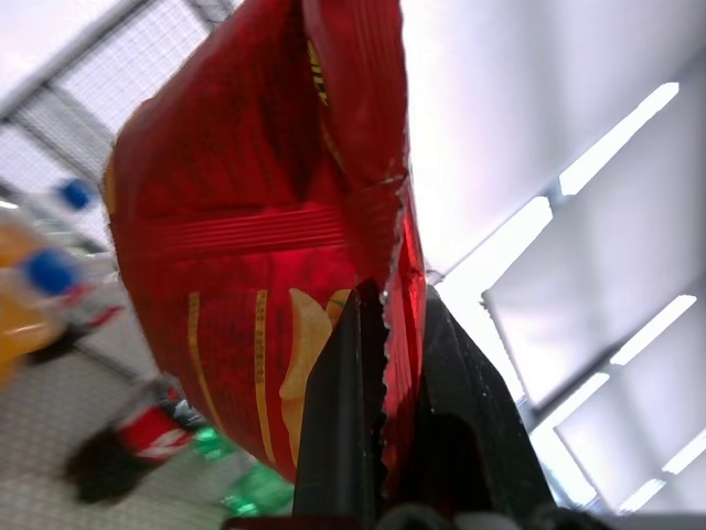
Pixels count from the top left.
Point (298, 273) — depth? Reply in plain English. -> It's about 12.1 centimeters away.
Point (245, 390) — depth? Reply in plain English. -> It's about 12.5 centimeters away.
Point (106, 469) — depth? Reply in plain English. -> It's about 33.3 centimeters away.
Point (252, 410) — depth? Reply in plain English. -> It's about 12.4 centimeters away.
